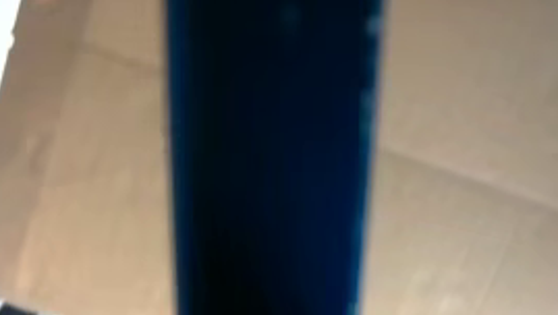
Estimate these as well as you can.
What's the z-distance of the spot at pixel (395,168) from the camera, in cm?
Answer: ~91.3 cm
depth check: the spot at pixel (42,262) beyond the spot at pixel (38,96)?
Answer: yes
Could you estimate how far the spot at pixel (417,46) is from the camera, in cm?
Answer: ~87.1 cm
